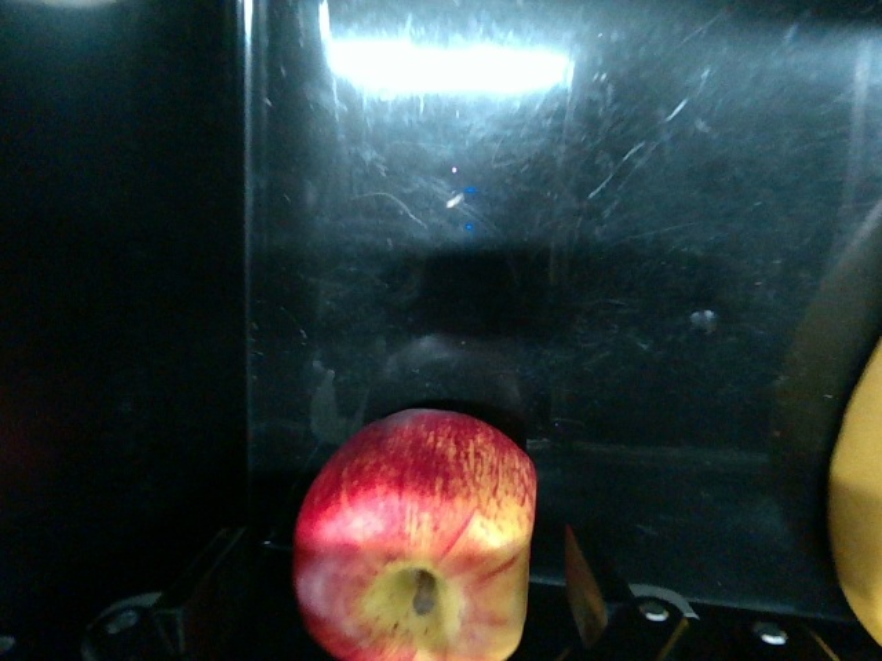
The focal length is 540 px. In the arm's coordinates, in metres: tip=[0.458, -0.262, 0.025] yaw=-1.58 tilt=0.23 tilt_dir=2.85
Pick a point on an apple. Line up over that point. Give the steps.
Apple: pixel (416, 557)
Spot straight below the gripper: (411, 538)
Offset right in the image ≈ 0.006 m
Offset up in the image ≈ 0.018 m, after correcting for the viewing angle (in raw pixels, the point is below the landing spot)
Image right, in the arm's axes = (cos(yaw), sin(yaw)) = (cos(-1.58), sin(-1.58)) = (-0.009, -1.000)
Image up, in the arm's axes = (-sin(yaw), cos(yaw)) = (1.000, -0.009)
Move = offset right × image right + offset up × image up = 0.006 × (-0.009, -1.000) + 0.018 × (1.000, -0.009) = (0.018, -0.006) m
Goal = tip + move = (0.458, -0.262) + (0.018, -0.006) = (0.476, -0.268) m
Distance to move = √(0.018² + (-0.006)²) = 0.019 m
Lined up to begin with (within 0.02 m)? 0.019 < 0.02, so yes
